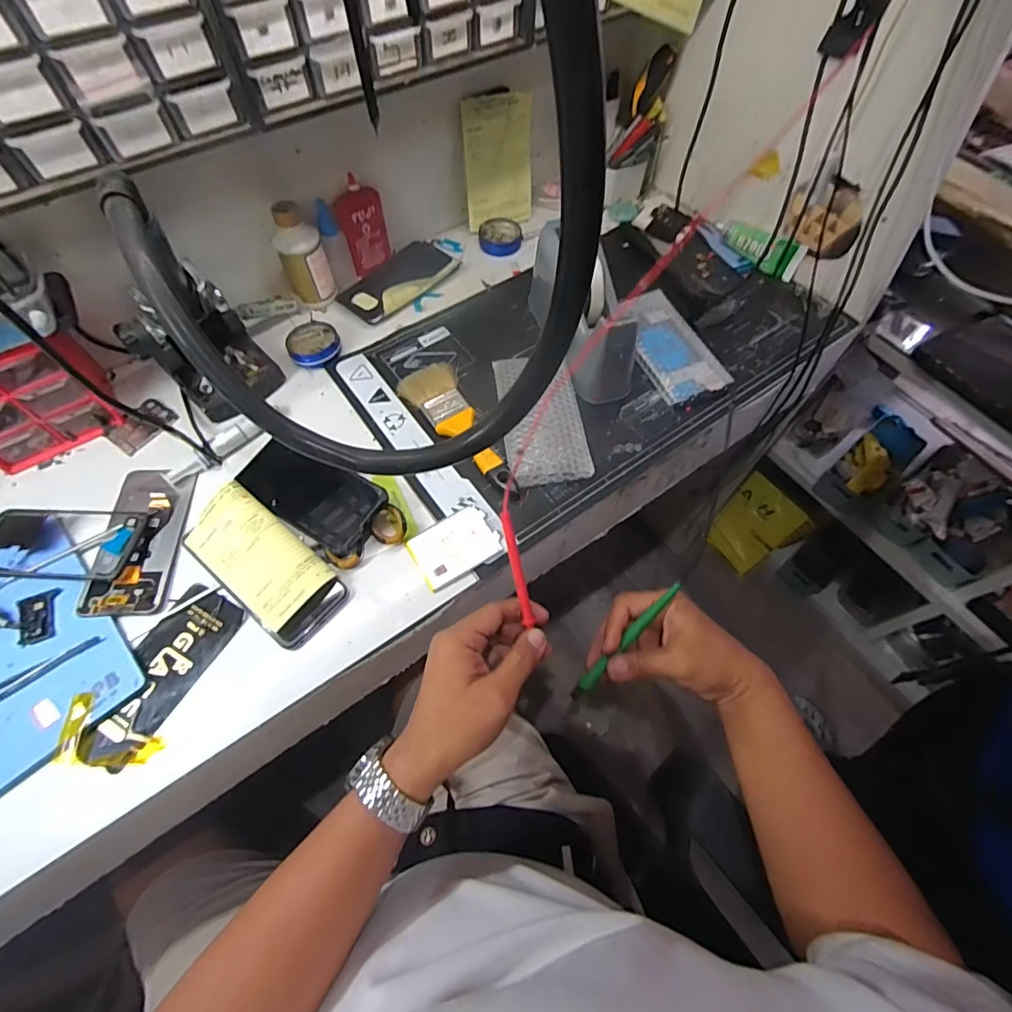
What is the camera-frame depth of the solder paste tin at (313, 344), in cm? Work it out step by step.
Edge pixels: (284, 344), (341, 344)
Actual size parallel to the image plane ≈ 6.9 cm
Size in pixels = 341 - 284 = 57 px
Focal length ≈ 500 px
Depth = focal length × actual size / size in pixels = 500 × 6.9 / 57 = 60.5 cm
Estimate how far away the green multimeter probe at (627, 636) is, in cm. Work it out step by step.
Edge pixels: (679, 582), (573, 698)
Actual size parallel to the image plane ≈ 13.8 cm
Size in pixels = √((679 - 573)² + (698 - 582)²) = 157 px
Depth = focal length × actual size / size in pixels = 500 × 13.8 / 157 = 43.9 cm
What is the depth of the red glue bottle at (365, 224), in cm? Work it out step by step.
Edge pixels: (348, 172), (378, 266)
Actual size parallel to the image plane ≈ 12.7 cm
Size in pixels = √((378 - 348)² + (266 - 172)²) = 99 px
Depth = focal length × actual size / size in pixels = 500 × 12.7 / 99 = 64.1 cm
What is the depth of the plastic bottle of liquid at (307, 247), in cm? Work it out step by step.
Edge pixels: (282, 200), (321, 306)
Actual size parallel to the image plane ≈ 13.8 cm
Size in pixels = √((321 - 282)² + (306 - 200)²) = 113 px
Depth = focal length × actual size / size in pixels = 500 × 13.8 / 113 = 61.1 cm
